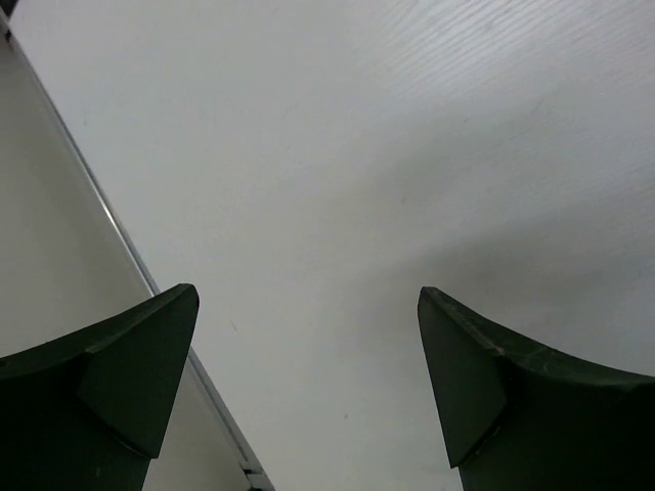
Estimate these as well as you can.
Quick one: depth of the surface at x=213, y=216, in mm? 377 mm.
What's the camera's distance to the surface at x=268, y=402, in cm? 43.0 cm.
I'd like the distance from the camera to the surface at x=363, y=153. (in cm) 28.8 cm.
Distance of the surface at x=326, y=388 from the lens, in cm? 38.1 cm.
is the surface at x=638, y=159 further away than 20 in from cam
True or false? False.
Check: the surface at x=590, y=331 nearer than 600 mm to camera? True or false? True.
